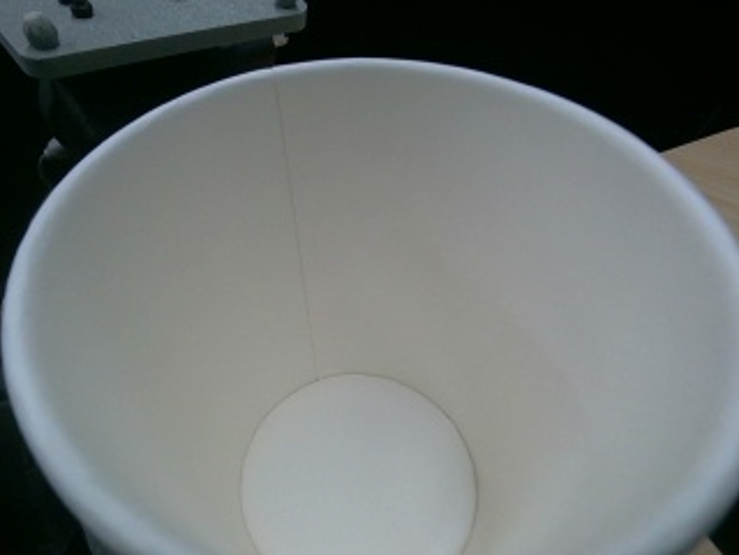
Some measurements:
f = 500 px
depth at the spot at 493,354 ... 10.7cm
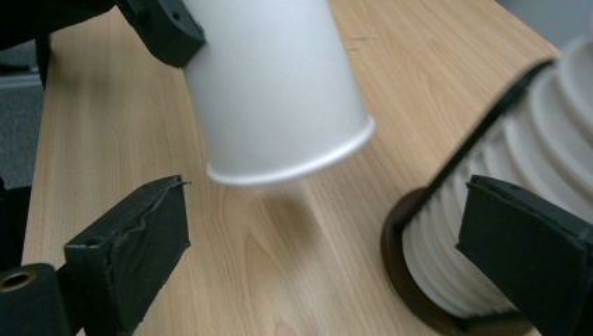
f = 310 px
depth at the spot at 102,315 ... 5.6cm
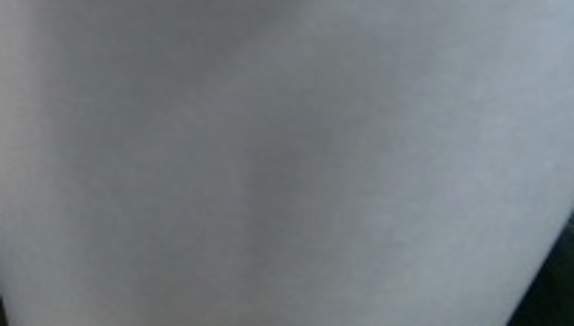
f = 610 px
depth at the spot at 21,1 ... 4.1cm
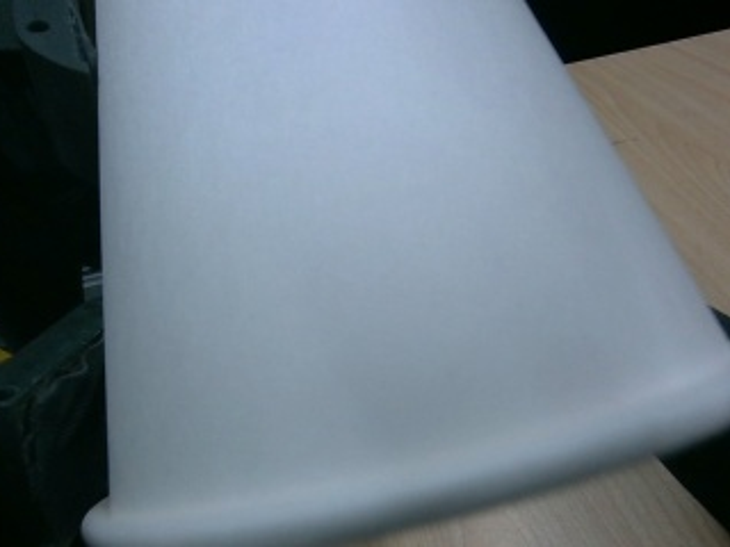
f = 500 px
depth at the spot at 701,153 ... 34.5cm
